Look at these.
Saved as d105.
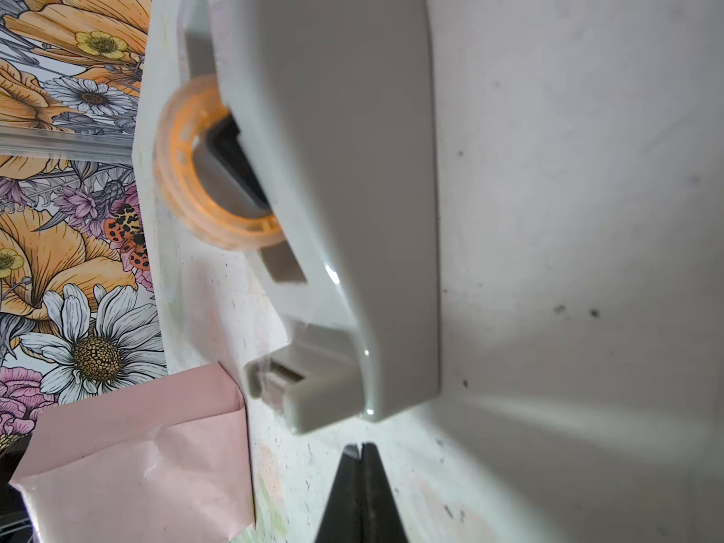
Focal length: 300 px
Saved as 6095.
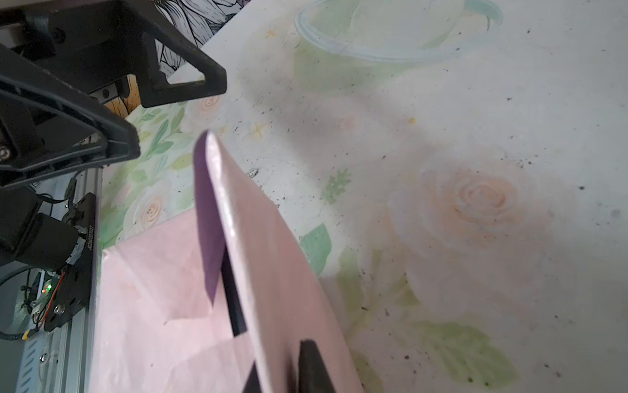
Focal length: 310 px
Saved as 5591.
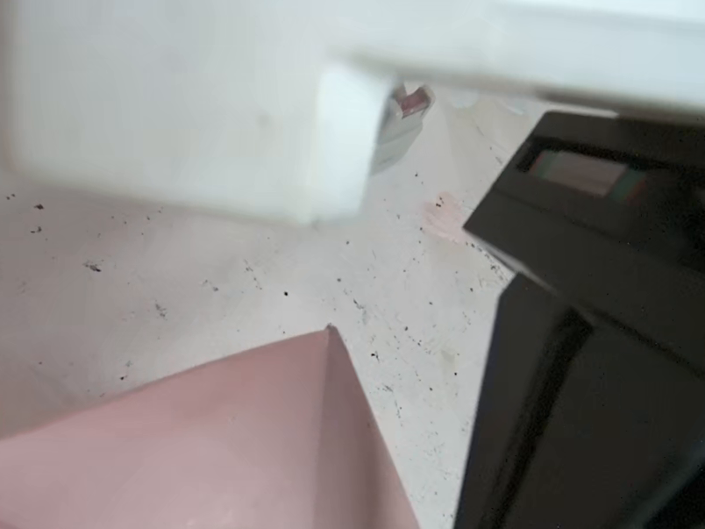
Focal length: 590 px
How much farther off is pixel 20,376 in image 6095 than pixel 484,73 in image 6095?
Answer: 9.3 centimetres
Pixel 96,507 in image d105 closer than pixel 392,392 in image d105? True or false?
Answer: false
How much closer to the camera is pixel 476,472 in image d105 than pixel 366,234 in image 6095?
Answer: 16.3 centimetres
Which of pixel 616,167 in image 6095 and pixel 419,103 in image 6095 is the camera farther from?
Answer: pixel 419,103 in image 6095
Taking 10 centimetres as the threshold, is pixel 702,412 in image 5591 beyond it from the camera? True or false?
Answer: false
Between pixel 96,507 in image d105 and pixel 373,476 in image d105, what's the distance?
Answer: 24.7 centimetres
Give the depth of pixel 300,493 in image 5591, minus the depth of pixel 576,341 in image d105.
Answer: 4.1 centimetres
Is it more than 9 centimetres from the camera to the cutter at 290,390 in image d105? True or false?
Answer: false
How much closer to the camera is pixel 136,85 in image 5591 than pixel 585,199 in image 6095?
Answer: 15.1 centimetres
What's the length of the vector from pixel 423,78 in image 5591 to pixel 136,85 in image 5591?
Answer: 2.3 centimetres
